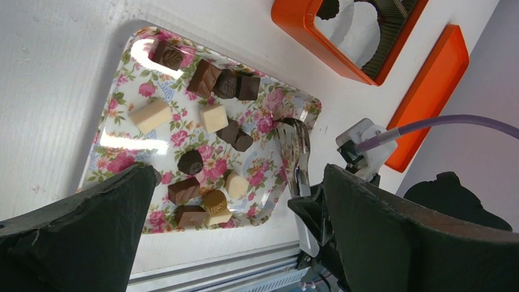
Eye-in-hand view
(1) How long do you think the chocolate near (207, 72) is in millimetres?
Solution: 34
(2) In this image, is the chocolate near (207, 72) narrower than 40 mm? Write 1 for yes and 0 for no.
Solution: 1
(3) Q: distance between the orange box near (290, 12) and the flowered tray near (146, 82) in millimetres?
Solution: 164
